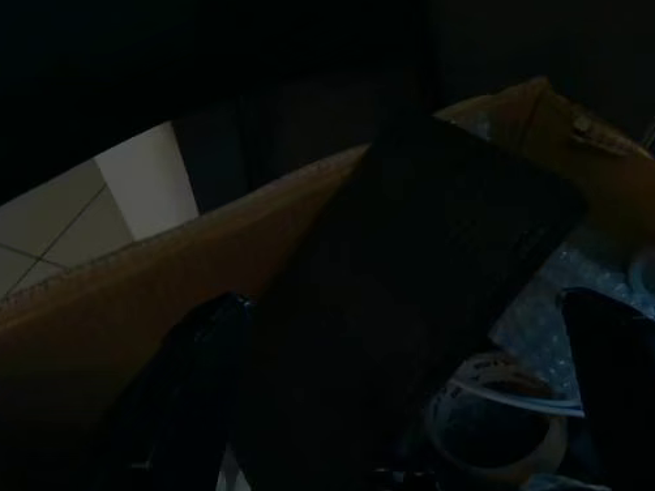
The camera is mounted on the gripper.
Q: Estimate how far from the lens the surface at <94, 306> is. Give it in centimetres. Roughly is fine.
A: 29 cm
Q: The surface at <488, 223> further away than the surface at <650, 246>? True or false?
A: False
Q: Could you estimate how far the surface at <268, 257> is from the camera? Give it in centimetres. Roughly is fine.
A: 33 cm
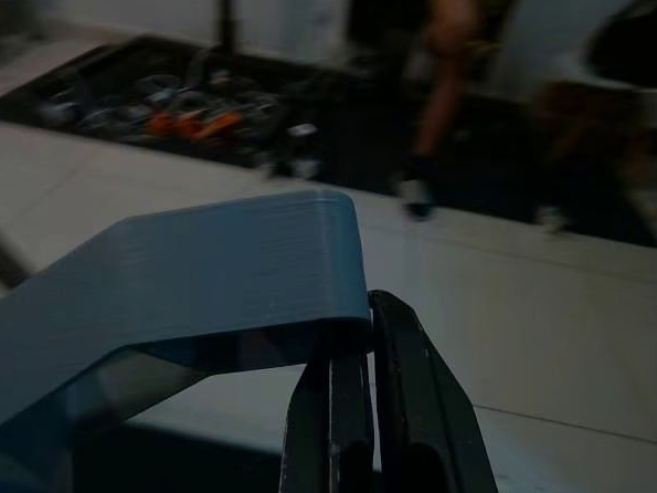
Q: Estimate how far from the lens the surface at <175, 301> is. Give it in centimetres. Roughly is fine.
A: 8 cm
Q: Could you estimate how far the surface at <423, 347> is from the camera? Give it in centimetres. Roughly is fine.
A: 8 cm
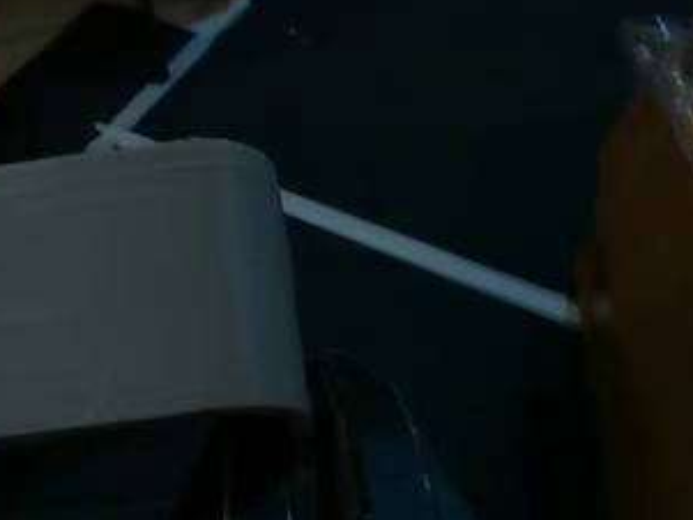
Q: Estimate how far from the lens the surface at <8, 102> is. Give it in centimetres. Roughly is fine.
A: 121 cm
Q: Could you estimate how far the surface at <74, 277> is from the camera? Give it in centimetres. Roughly is fine.
A: 8 cm
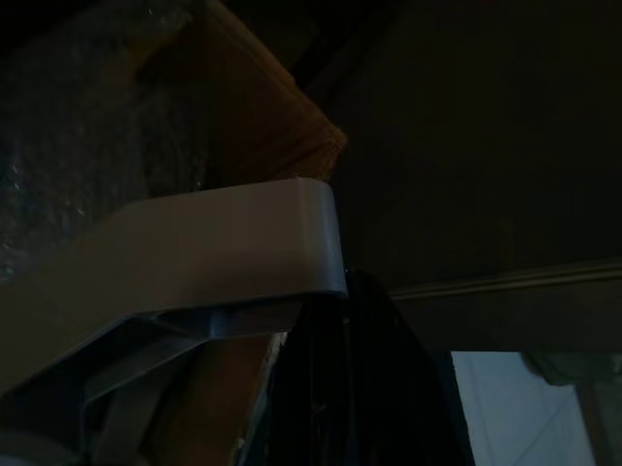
Q: Estimate how far from the lens the surface at <295, 237> is. Give it in centimetres. Roughly is fine.
A: 9 cm
Q: Could you estimate how far the surface at <125, 262> is from the camera? Give it in centimetres. Roughly is fine.
A: 11 cm
